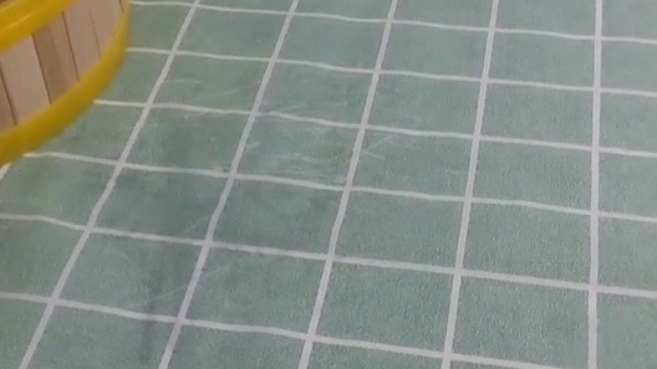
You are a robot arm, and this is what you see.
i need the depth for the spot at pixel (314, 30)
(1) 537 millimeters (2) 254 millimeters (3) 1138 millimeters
1
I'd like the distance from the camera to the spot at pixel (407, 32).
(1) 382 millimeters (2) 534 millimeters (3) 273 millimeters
2
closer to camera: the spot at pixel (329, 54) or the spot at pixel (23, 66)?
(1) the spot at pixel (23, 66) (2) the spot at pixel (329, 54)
1
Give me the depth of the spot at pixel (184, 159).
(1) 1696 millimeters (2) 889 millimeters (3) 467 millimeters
3
